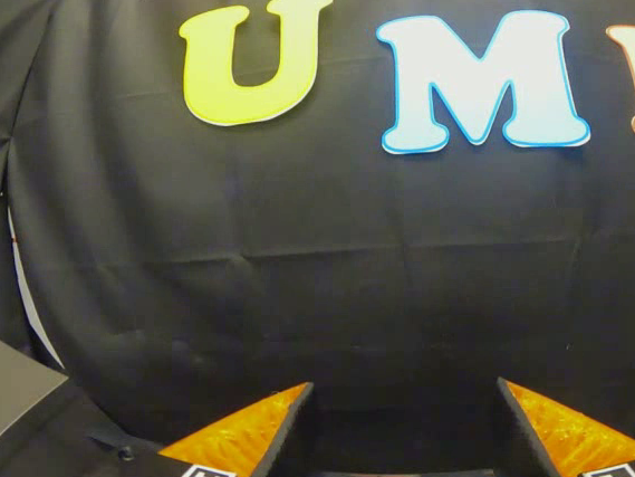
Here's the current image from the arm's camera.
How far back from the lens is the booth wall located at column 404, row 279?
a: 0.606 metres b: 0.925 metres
a
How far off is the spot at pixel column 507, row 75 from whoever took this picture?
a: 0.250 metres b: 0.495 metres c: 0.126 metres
b
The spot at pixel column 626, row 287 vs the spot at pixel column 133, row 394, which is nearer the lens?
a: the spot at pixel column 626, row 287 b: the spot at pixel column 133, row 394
a
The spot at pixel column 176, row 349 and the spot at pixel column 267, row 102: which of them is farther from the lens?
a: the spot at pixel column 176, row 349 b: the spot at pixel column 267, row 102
a
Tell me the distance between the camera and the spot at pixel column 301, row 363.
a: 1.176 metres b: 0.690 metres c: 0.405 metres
b
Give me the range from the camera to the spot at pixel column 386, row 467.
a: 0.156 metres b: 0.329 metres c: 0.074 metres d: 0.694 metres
d
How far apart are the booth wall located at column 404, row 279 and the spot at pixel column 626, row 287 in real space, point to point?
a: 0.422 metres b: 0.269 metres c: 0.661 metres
a
